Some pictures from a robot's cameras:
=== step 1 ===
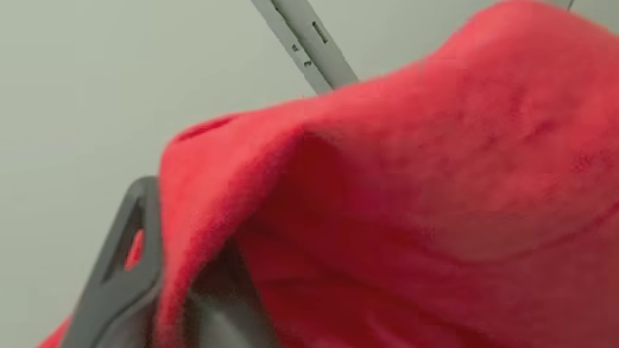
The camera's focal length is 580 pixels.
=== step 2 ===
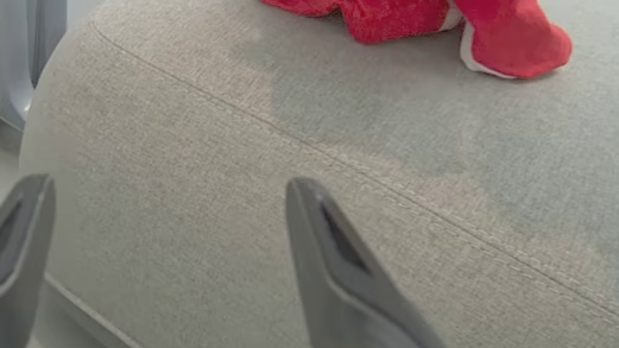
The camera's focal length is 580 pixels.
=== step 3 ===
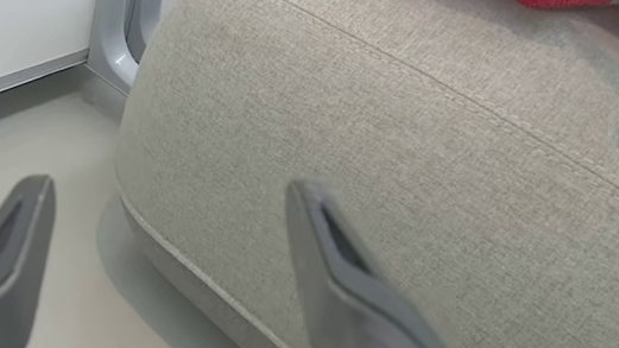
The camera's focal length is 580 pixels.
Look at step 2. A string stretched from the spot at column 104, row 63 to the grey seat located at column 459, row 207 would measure 0.238 m.
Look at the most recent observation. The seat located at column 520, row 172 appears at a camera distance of 0.331 m.
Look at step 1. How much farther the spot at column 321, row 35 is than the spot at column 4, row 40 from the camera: 0.326 m.
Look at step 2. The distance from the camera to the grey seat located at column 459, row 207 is 0.336 m.
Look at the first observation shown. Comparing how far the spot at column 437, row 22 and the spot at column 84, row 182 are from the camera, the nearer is the spot at column 84, row 182.
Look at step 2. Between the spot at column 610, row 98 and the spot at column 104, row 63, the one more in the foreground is the spot at column 104, row 63.
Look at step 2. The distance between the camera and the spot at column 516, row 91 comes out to 0.406 m.
